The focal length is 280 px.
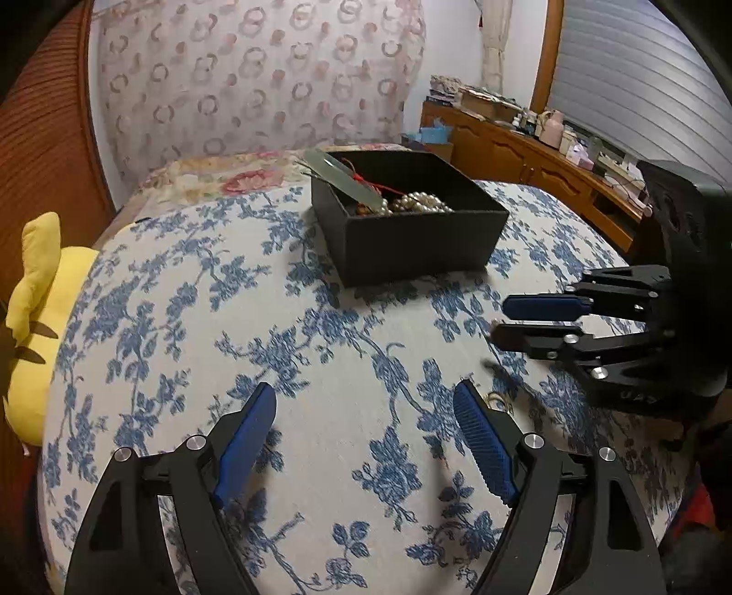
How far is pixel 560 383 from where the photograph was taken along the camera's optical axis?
0.156 m

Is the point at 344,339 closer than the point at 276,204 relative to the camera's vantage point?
Yes

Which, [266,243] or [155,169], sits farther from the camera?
[155,169]

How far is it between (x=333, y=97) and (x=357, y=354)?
207.6cm

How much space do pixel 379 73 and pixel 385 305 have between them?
83.85 inches

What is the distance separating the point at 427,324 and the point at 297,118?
2024 millimetres

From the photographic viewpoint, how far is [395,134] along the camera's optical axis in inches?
74.37

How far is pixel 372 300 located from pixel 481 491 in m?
0.136

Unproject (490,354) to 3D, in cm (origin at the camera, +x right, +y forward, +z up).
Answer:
(8.0, 16.8, -2.8)

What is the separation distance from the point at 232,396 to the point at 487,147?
1.828m

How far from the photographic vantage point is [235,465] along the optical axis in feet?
0.228

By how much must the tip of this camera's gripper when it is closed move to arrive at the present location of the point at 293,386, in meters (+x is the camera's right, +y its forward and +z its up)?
(-0.039, 0.013, -0.006)

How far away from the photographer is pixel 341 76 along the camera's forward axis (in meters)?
1.442

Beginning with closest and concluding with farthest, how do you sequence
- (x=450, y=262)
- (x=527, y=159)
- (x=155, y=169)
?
(x=450, y=262) → (x=527, y=159) → (x=155, y=169)

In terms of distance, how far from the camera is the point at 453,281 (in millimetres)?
210

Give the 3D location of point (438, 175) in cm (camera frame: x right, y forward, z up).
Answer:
(7.3, 25.5, 13.7)

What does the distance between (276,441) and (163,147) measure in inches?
84.54

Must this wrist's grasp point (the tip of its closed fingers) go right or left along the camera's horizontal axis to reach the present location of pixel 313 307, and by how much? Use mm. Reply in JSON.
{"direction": "left", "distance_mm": 34}

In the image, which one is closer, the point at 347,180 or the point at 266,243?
the point at 347,180

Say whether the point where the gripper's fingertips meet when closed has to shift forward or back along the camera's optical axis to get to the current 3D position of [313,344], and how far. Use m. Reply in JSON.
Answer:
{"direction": "forward", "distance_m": 0.032}

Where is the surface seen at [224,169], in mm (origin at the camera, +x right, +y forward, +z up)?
(-624, 1017, 626)

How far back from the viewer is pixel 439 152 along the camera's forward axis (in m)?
1.635

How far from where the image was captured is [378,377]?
152mm

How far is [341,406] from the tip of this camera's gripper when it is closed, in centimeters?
2.1

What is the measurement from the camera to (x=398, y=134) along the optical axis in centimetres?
189.7

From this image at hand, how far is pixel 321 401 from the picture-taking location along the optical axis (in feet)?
0.460

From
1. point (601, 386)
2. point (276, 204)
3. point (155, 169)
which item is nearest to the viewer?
point (601, 386)
